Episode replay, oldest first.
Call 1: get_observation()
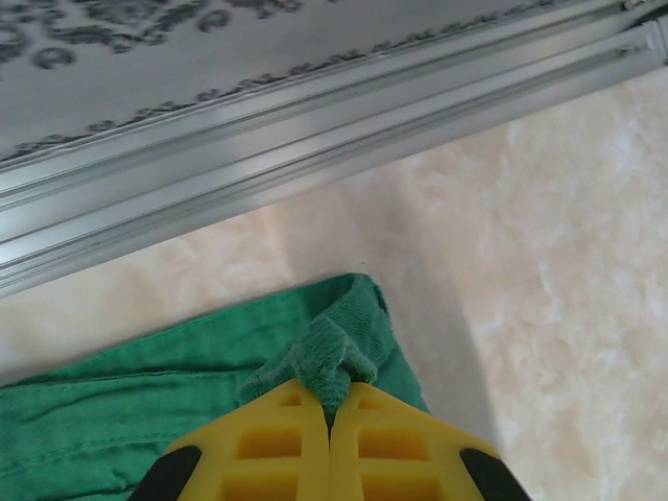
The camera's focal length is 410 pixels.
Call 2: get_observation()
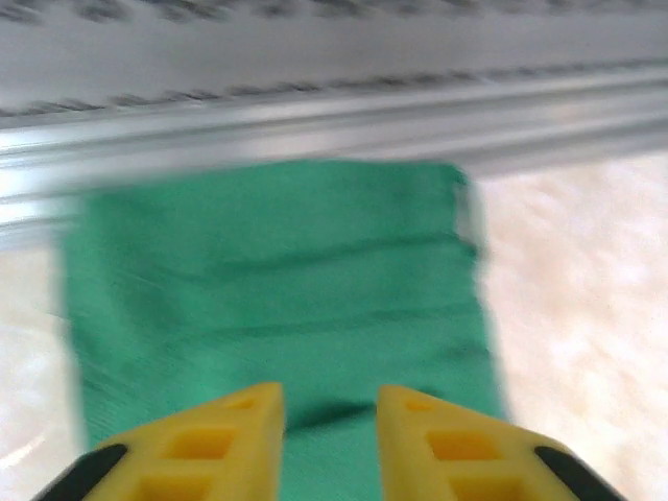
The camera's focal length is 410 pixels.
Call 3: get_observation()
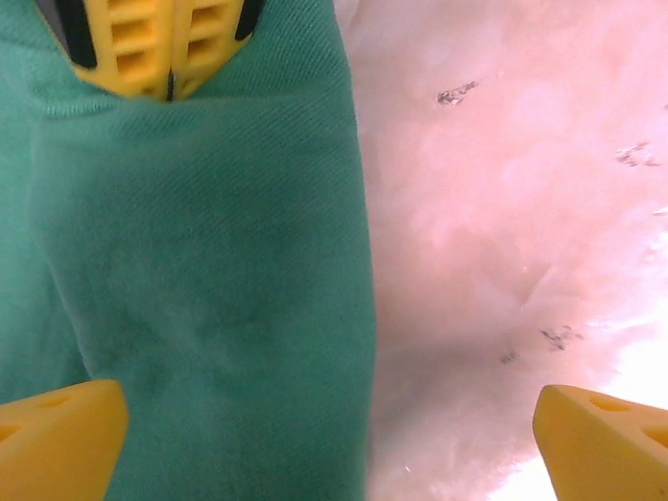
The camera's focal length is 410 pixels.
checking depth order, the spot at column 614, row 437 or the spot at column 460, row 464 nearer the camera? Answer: The spot at column 614, row 437.
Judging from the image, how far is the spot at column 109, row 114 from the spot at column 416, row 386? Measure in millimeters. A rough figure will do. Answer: 129 mm.
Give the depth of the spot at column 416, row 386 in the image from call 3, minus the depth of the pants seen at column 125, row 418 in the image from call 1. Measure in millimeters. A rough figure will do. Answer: -46 mm.
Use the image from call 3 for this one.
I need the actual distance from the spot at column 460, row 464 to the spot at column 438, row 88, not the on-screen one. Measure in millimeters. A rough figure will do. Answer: 124 mm.
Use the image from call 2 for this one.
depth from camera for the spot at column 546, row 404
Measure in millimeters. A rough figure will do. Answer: 248 mm.
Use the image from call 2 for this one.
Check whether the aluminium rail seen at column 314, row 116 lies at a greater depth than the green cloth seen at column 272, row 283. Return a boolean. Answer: True
